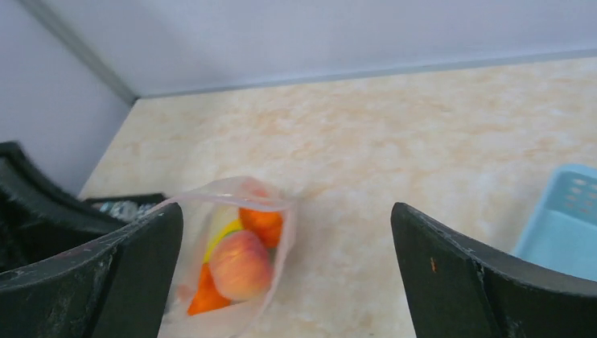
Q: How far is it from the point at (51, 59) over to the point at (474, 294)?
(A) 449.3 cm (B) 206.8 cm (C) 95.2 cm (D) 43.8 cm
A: (C) 95.2 cm
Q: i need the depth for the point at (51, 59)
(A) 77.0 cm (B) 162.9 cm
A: (A) 77.0 cm
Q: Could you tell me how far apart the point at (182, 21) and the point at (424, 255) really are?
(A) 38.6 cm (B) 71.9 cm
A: (B) 71.9 cm
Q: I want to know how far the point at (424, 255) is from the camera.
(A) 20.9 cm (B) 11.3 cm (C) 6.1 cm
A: (B) 11.3 cm
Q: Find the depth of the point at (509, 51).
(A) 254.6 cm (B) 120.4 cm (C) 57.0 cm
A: (C) 57.0 cm
